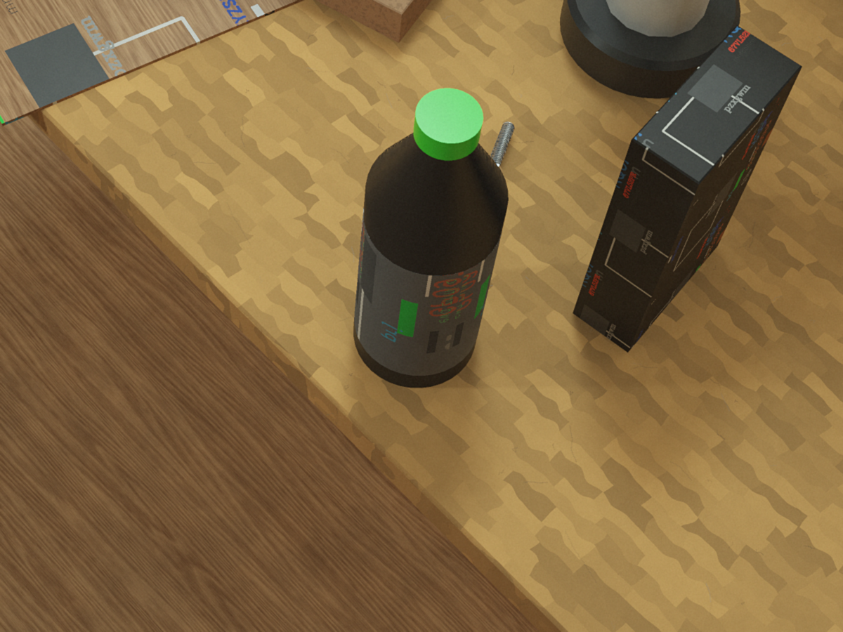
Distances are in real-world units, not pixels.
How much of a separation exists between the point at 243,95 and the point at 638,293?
27.6 cm

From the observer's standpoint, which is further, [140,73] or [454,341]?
[140,73]

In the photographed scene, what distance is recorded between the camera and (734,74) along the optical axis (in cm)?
73.9

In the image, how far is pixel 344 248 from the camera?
87.1 centimetres

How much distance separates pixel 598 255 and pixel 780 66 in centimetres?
13.5

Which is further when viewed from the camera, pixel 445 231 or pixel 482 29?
pixel 482 29

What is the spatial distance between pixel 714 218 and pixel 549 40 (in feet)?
0.66

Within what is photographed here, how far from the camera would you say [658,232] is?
0.75 m

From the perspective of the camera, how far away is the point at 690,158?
0.71 metres

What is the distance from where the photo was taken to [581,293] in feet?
2.76

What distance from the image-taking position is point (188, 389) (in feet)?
5.37

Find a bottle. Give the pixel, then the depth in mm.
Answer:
(428,245), 707 mm

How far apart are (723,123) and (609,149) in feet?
0.65

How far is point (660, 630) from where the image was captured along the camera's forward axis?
775 mm

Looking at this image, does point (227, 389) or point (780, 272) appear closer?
point (780, 272)

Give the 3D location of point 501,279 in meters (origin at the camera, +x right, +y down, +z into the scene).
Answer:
(0.045, -0.021, 0.869)

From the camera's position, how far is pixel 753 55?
0.75 m

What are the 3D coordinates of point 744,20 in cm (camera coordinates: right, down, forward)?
(20.6, -18.9, 97.8)
